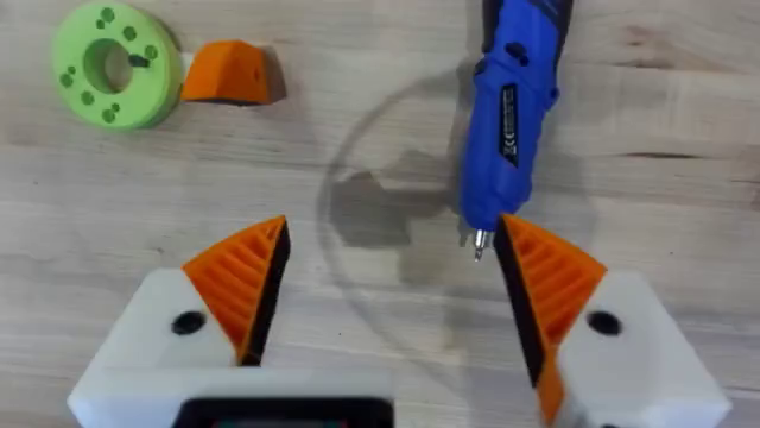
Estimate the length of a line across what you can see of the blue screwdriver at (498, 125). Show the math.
Real size ≈ 4.5 cm
Edge pixels: (470, 122), (541, 132)
Apparent size = √((541 - 470)² + (132 - 122)²) = 72 px
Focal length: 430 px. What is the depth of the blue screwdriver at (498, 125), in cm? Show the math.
Distance = focal length · real size / apparent size = 430 · 4.5 / 72 = 26.9 cm
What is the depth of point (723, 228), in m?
0.313
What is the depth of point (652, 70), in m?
0.297
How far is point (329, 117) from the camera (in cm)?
32.1
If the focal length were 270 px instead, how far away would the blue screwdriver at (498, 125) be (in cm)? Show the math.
Distance = focal length · real size / apparent size = 270 · 4.5 / 72 = 16.9 cm
